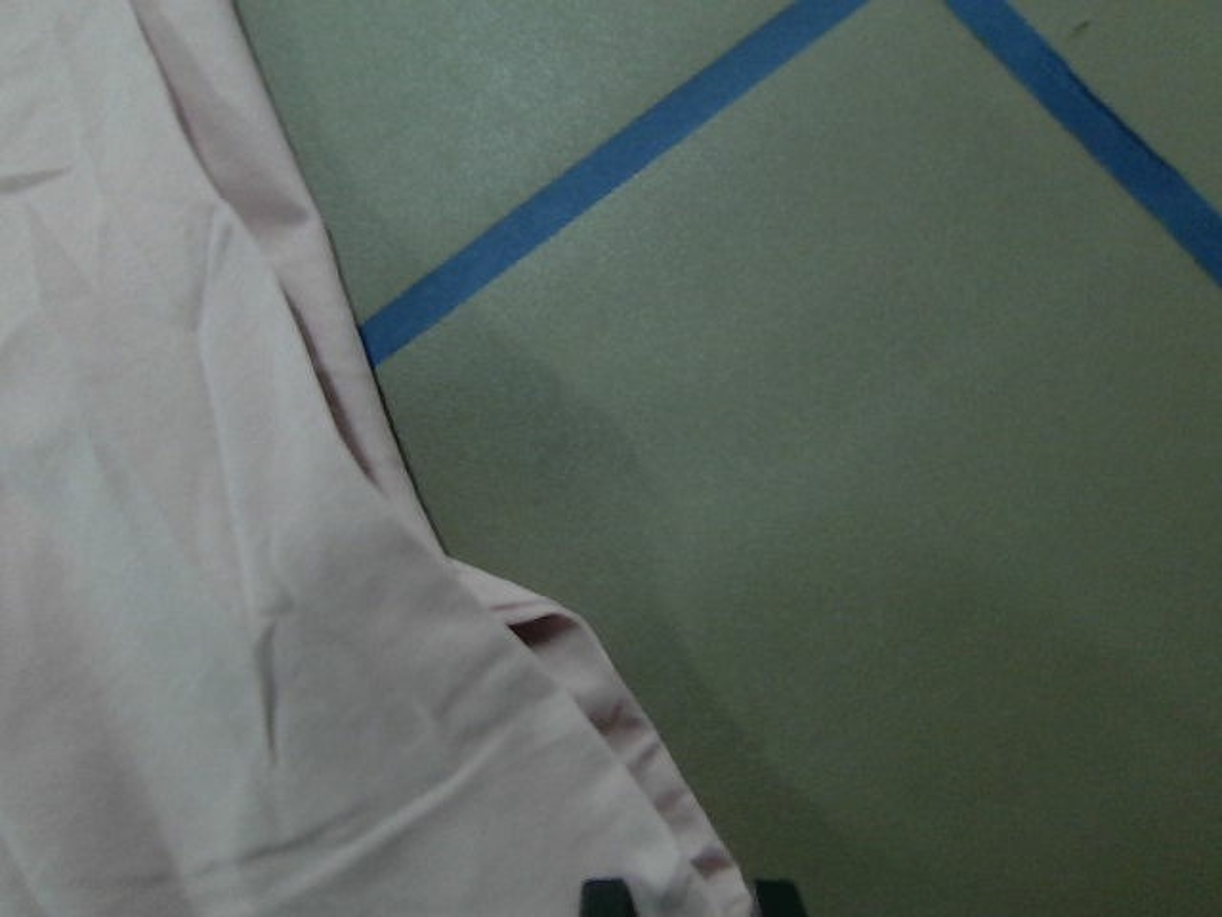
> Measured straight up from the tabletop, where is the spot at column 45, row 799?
around 0.0 centimetres
